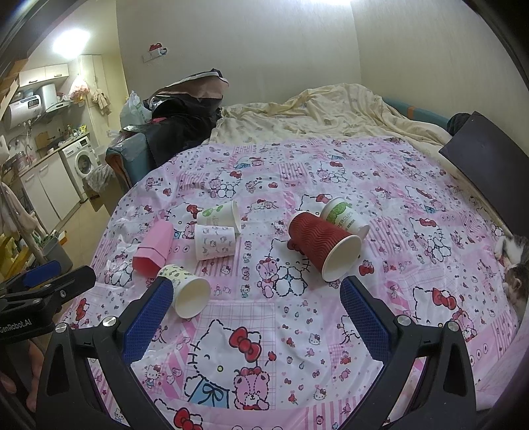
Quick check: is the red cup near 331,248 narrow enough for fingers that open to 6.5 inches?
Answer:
Yep
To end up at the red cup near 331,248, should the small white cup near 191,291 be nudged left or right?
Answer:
Right
